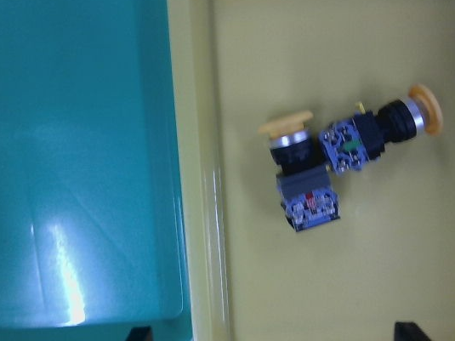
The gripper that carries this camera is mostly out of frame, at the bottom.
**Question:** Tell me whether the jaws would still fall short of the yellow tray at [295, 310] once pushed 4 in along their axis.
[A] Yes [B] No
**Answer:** A

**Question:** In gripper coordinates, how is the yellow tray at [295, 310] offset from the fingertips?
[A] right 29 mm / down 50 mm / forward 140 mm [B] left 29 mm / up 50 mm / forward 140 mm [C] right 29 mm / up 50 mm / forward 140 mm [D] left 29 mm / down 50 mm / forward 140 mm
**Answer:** A

